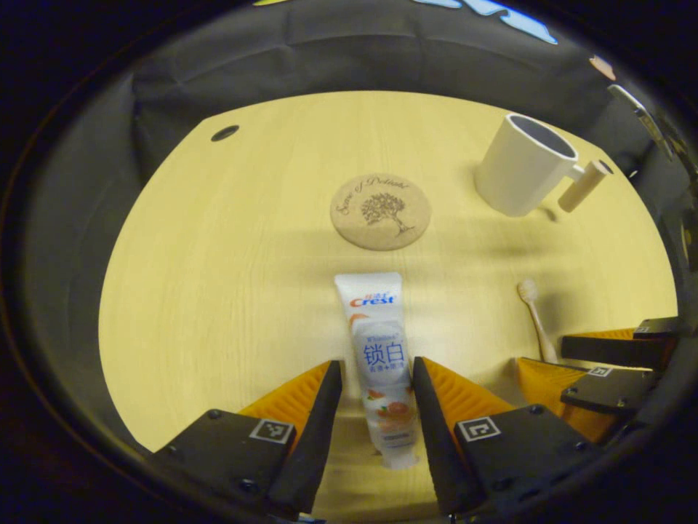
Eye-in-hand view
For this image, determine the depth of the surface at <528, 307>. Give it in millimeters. About 153 mm
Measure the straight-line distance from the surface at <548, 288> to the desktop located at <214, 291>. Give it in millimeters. About 309 mm
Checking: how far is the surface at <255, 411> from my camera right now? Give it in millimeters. About 81 mm
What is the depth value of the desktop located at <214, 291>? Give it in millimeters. About 178 mm
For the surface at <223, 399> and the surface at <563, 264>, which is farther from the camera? The surface at <563, 264>
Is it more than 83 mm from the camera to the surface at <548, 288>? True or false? True
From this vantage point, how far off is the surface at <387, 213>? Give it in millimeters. About 193 mm
